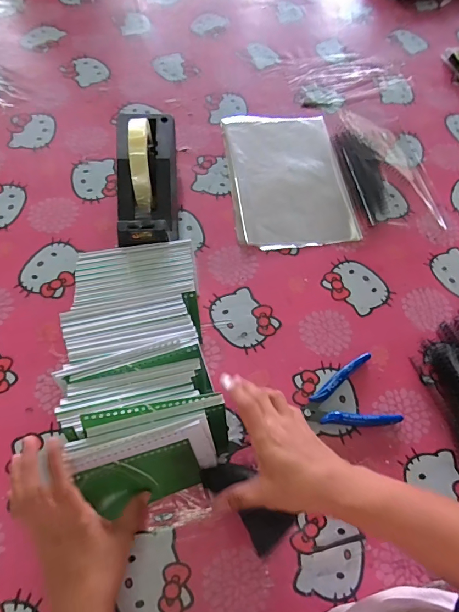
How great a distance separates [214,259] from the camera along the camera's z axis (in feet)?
1.786

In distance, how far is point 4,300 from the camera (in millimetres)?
500

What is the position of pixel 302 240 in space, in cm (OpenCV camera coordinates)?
(10.3, -9.2, 55.8)

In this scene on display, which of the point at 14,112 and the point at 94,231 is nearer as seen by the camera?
the point at 94,231

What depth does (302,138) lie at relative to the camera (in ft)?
2.117

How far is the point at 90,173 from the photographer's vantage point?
23.38 inches

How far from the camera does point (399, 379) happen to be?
480 millimetres

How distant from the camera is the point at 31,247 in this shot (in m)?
0.534

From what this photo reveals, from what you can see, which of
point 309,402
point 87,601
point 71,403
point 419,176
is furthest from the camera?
point 419,176

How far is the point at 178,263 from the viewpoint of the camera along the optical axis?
1.495ft

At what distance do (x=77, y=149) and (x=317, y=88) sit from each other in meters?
0.437

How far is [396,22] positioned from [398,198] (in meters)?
0.501

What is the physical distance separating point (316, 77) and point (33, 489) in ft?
2.540

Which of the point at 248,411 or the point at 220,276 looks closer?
the point at 248,411

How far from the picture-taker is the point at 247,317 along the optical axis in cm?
50.7

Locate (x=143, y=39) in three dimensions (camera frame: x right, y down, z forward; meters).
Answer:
(-0.163, -0.506, 0.747)

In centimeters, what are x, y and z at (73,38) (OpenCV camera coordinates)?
(-29.3, -50.1, 73.8)

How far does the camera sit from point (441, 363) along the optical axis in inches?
19.10

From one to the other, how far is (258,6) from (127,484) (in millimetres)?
921

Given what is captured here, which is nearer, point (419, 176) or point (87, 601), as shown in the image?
point (87, 601)

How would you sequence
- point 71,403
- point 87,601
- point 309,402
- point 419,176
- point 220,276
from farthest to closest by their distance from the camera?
1. point 419,176
2. point 220,276
3. point 309,402
4. point 71,403
5. point 87,601

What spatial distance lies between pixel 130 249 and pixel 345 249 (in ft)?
0.979

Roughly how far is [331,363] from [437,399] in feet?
0.424
